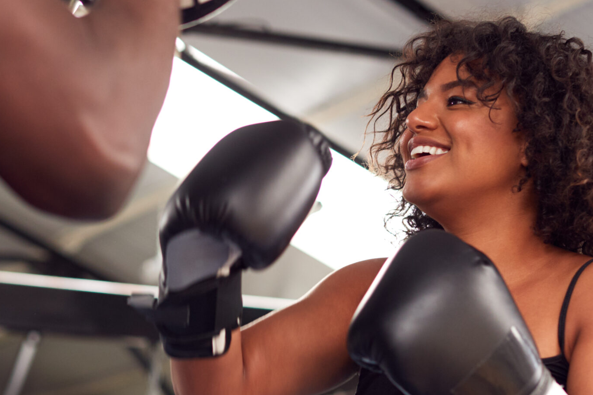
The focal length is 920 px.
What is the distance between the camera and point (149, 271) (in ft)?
22.3

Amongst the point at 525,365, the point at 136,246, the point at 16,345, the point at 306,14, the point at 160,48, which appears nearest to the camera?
the point at 160,48

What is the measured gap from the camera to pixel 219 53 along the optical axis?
18.9ft

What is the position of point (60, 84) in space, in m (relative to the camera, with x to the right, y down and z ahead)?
(-0.14, -0.07, 0.55)

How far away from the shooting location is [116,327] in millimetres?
4926

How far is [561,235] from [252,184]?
2.24 ft

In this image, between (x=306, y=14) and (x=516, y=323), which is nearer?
(x=516, y=323)

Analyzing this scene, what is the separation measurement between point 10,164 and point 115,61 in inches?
3.7

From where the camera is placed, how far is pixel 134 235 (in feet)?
25.7

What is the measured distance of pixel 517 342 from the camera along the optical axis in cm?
97

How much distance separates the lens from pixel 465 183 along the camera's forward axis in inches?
54.5

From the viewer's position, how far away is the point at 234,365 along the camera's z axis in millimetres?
1279

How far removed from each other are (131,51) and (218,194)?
0.34 meters

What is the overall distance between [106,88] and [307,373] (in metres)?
0.89

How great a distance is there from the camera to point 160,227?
3.36 feet

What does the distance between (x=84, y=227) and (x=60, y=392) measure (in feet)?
12.1

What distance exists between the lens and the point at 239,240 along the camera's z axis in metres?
0.91

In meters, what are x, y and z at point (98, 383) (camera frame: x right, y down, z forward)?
(-2.29, 2.16, 10.47)

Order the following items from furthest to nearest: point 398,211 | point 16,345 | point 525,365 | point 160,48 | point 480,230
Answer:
point 16,345 → point 398,211 → point 480,230 → point 525,365 → point 160,48

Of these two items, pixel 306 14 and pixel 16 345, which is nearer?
pixel 306 14

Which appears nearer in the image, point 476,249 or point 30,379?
point 476,249

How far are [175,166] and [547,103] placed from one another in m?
5.34

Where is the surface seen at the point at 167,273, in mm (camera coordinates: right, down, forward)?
(-147, 88, 1041)
